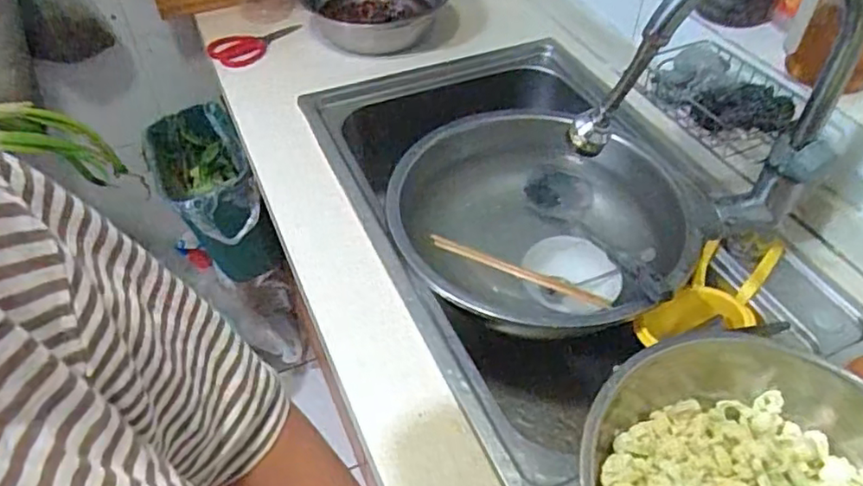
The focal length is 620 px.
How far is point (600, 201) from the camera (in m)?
0.77
